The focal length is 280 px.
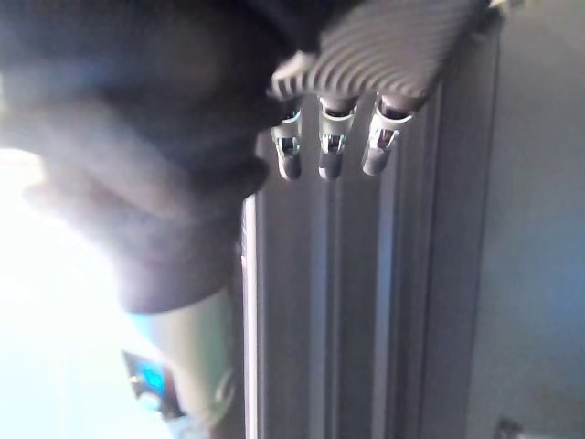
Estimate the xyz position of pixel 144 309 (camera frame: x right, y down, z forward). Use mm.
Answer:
(-37, 21, 72)

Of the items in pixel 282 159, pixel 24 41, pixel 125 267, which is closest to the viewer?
pixel 24 41

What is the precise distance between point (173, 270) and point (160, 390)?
0.148 feet

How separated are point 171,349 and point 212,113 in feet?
0.203

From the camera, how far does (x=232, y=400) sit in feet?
0.309

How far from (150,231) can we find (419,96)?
3.45 inches

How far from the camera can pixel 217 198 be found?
2.38 inches

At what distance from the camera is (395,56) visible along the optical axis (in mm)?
68

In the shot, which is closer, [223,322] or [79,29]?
[79,29]

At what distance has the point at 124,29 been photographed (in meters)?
0.039

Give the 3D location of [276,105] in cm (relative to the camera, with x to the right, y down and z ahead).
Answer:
(-0.2, -2.9, 6.3)

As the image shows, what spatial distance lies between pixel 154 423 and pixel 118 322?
0.042 metres

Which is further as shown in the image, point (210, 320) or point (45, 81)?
point (210, 320)

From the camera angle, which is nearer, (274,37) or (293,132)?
(274,37)

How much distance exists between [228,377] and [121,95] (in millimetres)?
84

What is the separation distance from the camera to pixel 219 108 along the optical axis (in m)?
0.051

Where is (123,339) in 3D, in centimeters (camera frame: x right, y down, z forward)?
(-4.6, 3.1, 7.8)

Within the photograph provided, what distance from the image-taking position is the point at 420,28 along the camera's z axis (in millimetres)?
61

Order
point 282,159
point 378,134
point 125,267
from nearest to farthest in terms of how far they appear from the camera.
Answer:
point 125,267 < point 378,134 < point 282,159

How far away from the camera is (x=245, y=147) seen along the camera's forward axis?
0.198ft

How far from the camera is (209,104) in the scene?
5.0 cm

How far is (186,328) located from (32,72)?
0.200ft

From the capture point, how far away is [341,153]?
0.589 ft
